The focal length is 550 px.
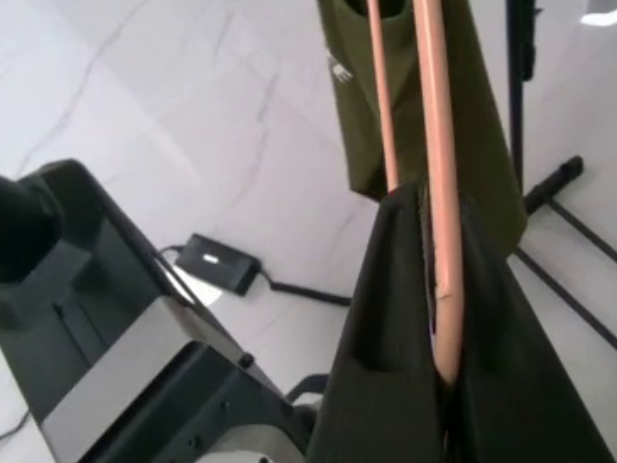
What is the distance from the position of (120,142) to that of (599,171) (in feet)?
4.61

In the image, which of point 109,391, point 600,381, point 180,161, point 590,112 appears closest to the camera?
point 109,391

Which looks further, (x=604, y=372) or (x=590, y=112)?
(x=590, y=112)

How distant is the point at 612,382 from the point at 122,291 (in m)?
0.97

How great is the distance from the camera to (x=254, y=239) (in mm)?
1469

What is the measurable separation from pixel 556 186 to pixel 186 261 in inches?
36.64

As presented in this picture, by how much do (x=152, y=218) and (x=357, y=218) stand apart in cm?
60.9

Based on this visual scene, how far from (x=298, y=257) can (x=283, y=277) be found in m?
0.06

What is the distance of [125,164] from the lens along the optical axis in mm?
1753

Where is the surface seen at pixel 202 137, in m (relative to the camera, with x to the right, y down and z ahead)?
(-0.313, -0.284, 1.695)

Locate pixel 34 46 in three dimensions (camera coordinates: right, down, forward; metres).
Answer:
(-1.028, -0.705, 2.194)

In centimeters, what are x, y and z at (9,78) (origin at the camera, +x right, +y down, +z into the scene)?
(-109.6, -56.9, 215.5)

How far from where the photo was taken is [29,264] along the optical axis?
494 mm

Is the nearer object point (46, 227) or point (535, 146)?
point (46, 227)

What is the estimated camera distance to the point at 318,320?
1306 millimetres

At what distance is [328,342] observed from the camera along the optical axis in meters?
1.27

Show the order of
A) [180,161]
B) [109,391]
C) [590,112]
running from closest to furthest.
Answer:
[109,391]
[590,112]
[180,161]

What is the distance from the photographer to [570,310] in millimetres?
1110

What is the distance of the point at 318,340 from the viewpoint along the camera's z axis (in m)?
1.29

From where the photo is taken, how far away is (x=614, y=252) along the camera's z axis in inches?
43.93

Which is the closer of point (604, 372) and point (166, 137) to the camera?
point (604, 372)

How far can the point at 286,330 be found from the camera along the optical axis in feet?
4.35

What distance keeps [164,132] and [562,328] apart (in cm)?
127.7
